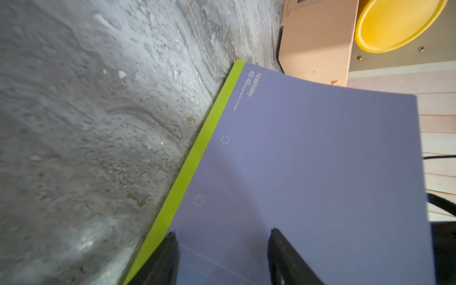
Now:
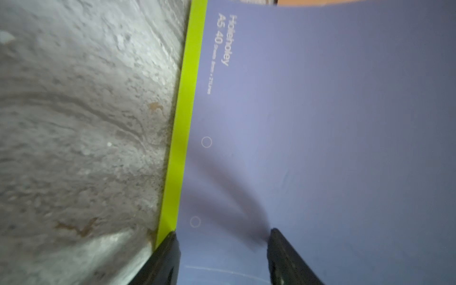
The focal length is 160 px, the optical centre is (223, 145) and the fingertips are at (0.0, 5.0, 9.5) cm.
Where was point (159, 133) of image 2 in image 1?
[191, 139]
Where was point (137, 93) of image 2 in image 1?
[181, 109]
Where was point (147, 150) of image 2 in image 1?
[183, 150]
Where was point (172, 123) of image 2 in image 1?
[199, 131]
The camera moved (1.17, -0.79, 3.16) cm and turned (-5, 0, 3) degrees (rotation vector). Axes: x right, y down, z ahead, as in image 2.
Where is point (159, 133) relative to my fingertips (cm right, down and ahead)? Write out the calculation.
In image 1: (191, 139)
Lens distortion: small
Corrected for the turn = (191, 139) rotated by (5, 0, -3) degrees = (190, 127)
Parallax in x = 190 - 159 = 31 px
Pixels from centre = 190 - 223 = -33 px
Depth = (focal length * move right - pixels from centre * move ahead) / parallax = (160 * 1.17 - (-33) * 3.16) / 31 = (187.2 - (-104.28)) / 31 = 291.48 / 31 = 9.4 cm
Right of the camera = (x - centre x) * depth / focal length = (159 - 223) * 9.4 / 160 = -3.8 cm
Down from the camera = (y - centre y) * depth / focal length = (133 - 145) * 9.4 / 160 = -0.7 cm
Offset = (right, down, depth) - fingertips = (-3.8, -0.7, 9.4) - (0.0, 5.0, 9.5) = (-3.8, -5.7, -0.1) cm
Between the fingers? no
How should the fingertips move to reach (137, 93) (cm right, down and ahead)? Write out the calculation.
In image 1: (181, 109)
Lens distortion: small
Corrected for the turn = (181, 109) rotated by (5, 0, -3) degrees = (178, 96)
Parallax in x = 178 - 137 = 41 px
Pixels from centre = 178 - 223 = -45 px
Depth = (focal length * move right - pixels from centre * move ahead) / parallax = (160 * 1.17 - (-45) * 3.16) / 41 = (187.2 - (-142.2)) / 41 = 329.4 / 41 = 8.0 cm
Right of the camera = (x - centre x) * depth / focal length = (137 - 223) * 8.0 / 160 = -4.3 cm
Down from the camera = (y - centre y) * depth / focal length = (93 - 145) * 8.0 / 160 = -2.6 cm
Offset = (right, down, depth) - fingertips = (-4.3, -2.6, 8.0) - (0.0, 5.0, 9.5) = (-4.3, -7.6, -1.5) cm
Between the fingers? no
